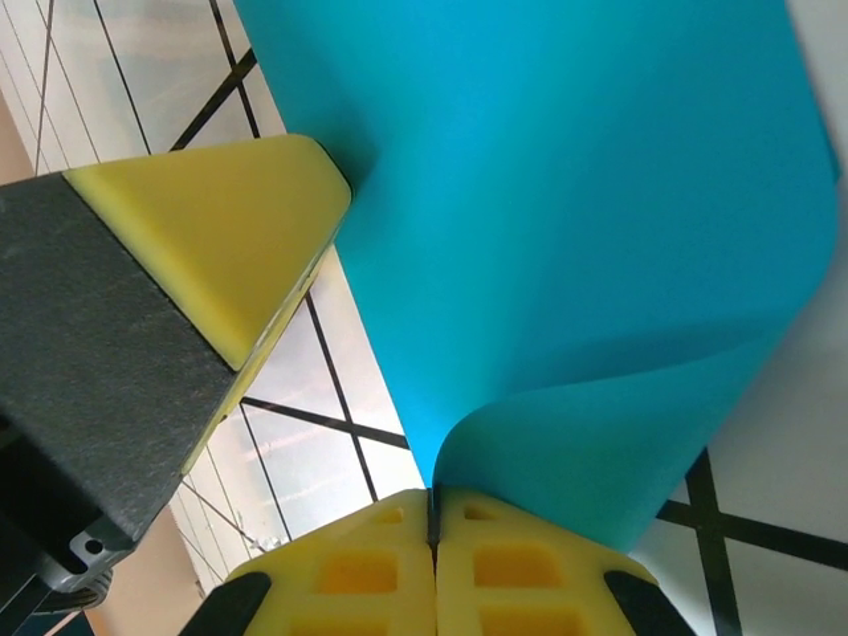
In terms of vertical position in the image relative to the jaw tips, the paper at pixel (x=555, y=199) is further up.
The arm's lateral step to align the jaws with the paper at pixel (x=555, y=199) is 1.7 cm right.
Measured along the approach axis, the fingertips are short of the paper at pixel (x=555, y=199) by 0.7 cm.
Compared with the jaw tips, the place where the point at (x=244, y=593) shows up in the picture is lower.
